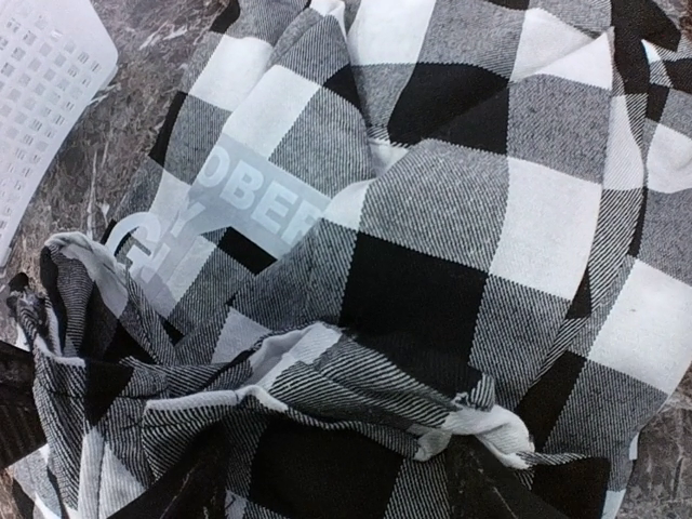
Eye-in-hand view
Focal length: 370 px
the surface at x=424, y=20 camera depth	13 centimetres
the surface at x=244, y=437 depth value	9 centimetres
the surface at x=133, y=170 camera range	18 centimetres
the surface at x=240, y=90 compared to the surface at x=249, y=498, nearer	The surface at x=249, y=498
the surface at x=156, y=154 depth (from camera)	16 centimetres
depth of the surface at x=448, y=129	11 centimetres
spatial distance the surface at x=244, y=437 to the surface at x=240, y=90	13 centimetres
spatial distance the surface at x=424, y=20 to the surface at x=156, y=154	13 centimetres
